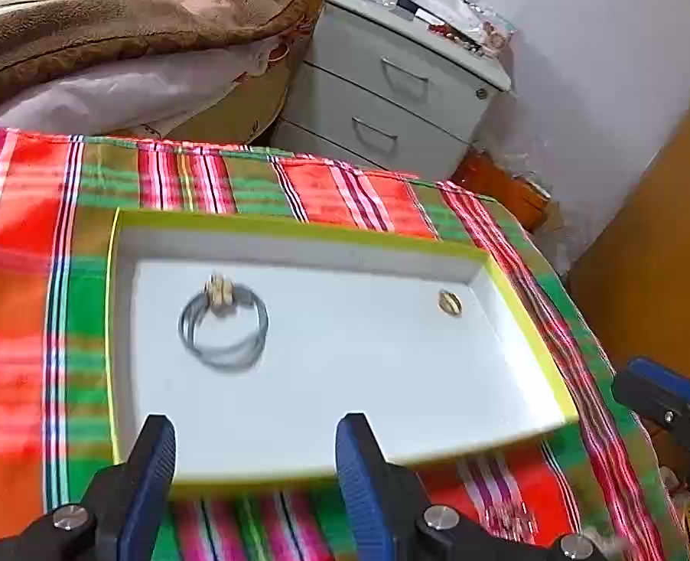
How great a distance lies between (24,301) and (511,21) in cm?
135.7

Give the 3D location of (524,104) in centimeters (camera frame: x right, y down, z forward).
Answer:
(54.4, -51.0, 124.9)

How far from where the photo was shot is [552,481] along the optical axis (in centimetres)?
27.5

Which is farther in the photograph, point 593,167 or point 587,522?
point 593,167

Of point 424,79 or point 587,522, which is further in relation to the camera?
point 424,79

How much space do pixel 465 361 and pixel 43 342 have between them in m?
0.257

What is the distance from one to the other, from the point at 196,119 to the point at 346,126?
369 mm

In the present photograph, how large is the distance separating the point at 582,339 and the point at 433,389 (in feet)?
0.717

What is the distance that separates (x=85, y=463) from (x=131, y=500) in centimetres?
11.5

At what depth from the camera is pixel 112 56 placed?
43.9 cm

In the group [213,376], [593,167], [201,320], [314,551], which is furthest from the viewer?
[593,167]

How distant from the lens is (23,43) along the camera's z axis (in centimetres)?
36.2

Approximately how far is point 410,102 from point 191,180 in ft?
2.249

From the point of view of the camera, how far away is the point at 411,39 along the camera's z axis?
32.09 inches

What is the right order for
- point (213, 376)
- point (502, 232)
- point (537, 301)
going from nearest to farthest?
point (213, 376) < point (537, 301) < point (502, 232)

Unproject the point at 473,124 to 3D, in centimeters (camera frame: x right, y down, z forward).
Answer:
(26.9, -31.2, 89.4)

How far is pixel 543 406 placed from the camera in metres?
0.302

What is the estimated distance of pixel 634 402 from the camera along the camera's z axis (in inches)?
8.10

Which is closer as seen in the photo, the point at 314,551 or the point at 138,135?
the point at 314,551

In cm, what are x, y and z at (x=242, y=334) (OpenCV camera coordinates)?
(-5.4, 2.8, 24.5)

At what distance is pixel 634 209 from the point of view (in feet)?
4.053

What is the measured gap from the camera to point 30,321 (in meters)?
0.191

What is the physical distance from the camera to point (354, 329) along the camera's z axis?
0.934 feet
